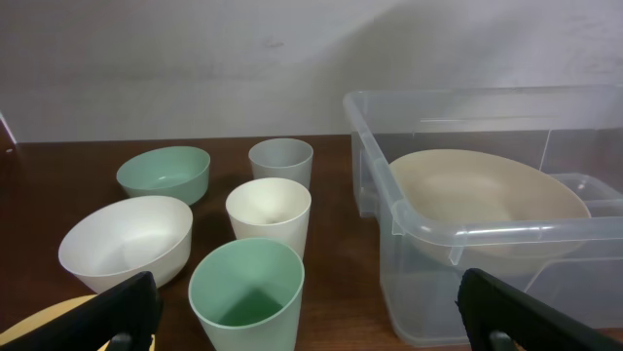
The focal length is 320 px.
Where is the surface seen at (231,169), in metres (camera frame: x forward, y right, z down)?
(0.518, -0.133, -0.012)

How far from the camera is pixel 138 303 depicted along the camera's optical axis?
85 mm

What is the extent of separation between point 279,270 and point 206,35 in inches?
17.50

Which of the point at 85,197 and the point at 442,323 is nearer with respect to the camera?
the point at 442,323

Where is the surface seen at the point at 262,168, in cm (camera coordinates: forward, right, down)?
(34.7, -5.5, -0.9)

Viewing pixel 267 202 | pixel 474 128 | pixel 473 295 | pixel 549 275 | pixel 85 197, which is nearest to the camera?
pixel 473 295

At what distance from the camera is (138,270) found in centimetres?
26.9

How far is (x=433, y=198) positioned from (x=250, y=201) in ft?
0.75

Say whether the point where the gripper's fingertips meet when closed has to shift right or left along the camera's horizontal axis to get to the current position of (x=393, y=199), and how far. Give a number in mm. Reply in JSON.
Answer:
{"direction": "right", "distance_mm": 52}

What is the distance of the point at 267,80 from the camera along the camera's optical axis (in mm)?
571

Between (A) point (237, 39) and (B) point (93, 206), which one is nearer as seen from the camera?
(B) point (93, 206)

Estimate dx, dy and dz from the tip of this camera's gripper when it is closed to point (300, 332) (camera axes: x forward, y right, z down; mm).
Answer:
(174, -10, 100)

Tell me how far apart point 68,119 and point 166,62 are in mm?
236

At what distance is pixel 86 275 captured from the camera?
0.854 feet

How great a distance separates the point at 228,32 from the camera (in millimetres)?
529

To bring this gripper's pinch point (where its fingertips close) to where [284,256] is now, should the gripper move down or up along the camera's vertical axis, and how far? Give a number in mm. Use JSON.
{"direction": "down", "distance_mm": 28}

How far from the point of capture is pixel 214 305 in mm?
234

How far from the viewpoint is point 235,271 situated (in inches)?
9.82

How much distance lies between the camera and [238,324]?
26.5 centimetres

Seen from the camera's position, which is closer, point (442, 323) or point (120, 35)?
point (442, 323)

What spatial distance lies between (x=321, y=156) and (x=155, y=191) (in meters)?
0.27

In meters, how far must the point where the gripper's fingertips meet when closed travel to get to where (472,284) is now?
0.05

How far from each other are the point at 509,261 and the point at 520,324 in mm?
144

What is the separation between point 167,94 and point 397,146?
0.42 meters

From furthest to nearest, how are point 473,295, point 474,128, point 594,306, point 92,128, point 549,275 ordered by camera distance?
point 92,128
point 474,128
point 594,306
point 549,275
point 473,295

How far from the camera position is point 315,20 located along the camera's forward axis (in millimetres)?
523

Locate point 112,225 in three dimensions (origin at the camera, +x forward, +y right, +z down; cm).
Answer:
(34.3, -21.9, 5.4)
